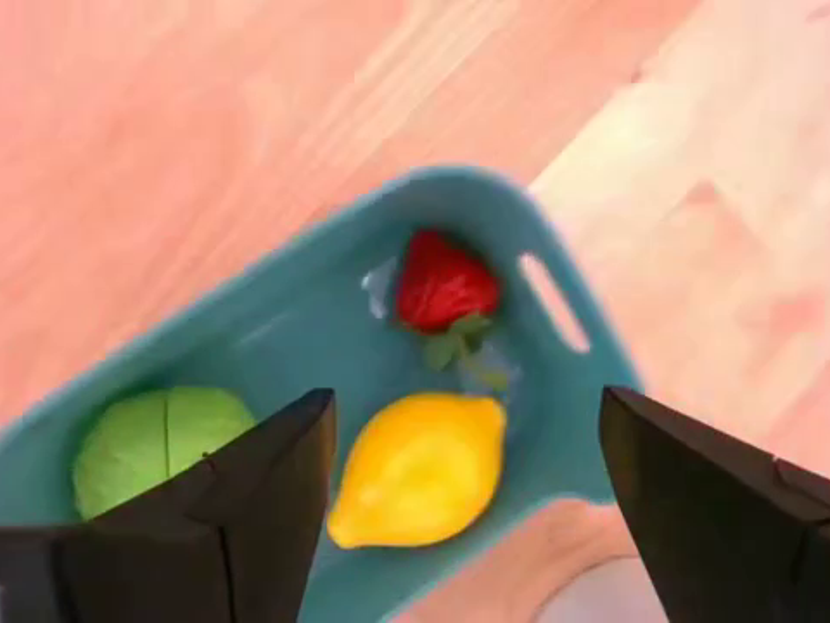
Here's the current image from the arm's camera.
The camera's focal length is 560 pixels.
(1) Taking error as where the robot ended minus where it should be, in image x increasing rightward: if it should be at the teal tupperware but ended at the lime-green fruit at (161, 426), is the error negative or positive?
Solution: Negative
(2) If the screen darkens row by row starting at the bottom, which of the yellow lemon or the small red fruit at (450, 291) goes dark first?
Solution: The yellow lemon
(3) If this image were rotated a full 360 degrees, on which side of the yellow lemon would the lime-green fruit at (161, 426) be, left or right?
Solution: Left
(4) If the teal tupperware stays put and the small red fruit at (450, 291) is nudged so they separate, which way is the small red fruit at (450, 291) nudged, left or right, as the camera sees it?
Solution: Right
